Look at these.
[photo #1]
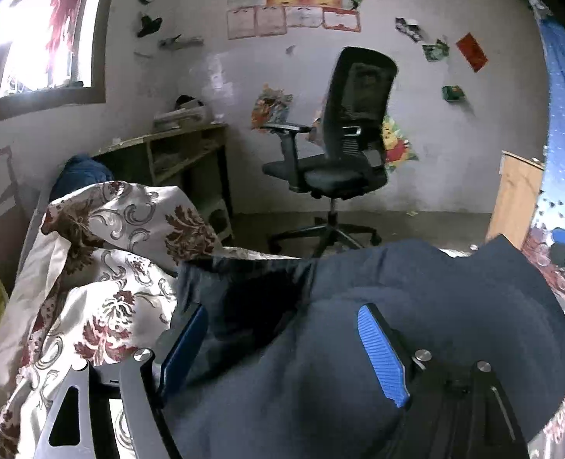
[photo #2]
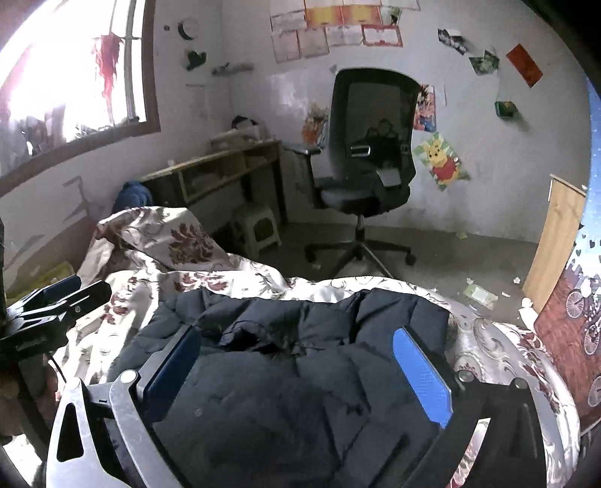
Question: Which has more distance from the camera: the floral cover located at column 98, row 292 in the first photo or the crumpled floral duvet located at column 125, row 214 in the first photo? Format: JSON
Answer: {"value": "crumpled floral duvet"}

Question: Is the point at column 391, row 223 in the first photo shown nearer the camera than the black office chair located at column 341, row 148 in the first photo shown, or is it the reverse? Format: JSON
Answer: {"value": "black office chair located at column 341, row 148 in the first photo shown"}

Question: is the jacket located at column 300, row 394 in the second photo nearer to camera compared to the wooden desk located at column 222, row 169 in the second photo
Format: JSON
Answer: {"value": true}

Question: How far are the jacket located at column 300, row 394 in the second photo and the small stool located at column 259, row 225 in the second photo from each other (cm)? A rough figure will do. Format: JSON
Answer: {"value_cm": 140}

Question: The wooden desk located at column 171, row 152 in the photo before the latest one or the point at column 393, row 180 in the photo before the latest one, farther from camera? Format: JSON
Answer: {"value": "point at column 393, row 180 in the photo before the latest one"}

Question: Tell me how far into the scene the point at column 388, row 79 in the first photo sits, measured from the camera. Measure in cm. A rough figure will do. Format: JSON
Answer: {"value_cm": 80}

